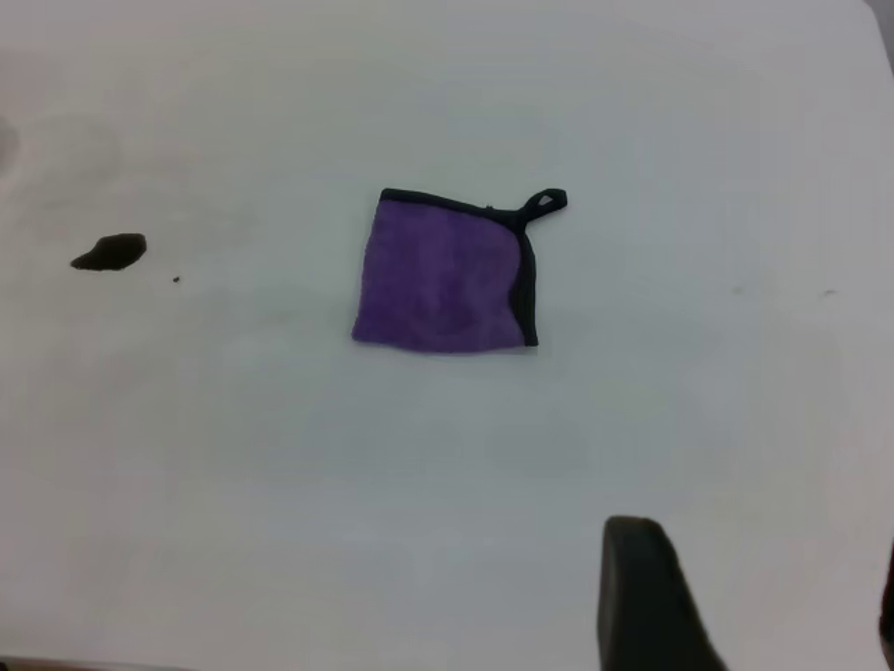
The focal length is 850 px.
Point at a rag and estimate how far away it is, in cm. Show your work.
Position in the image: (444, 273)
Edge pixels: (362, 271), (535, 271)
Size in the image = 535 - 362 = 173 px
Physical size: about 11.6 cm
Distance = focal length * physical size / size in the image = 850 * 11.6 / 173 = 57.0 cm
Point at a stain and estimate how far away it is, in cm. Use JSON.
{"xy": [108, 253], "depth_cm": 58.0}
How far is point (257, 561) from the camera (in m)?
0.475
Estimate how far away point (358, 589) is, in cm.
46.6
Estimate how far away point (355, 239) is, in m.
0.585
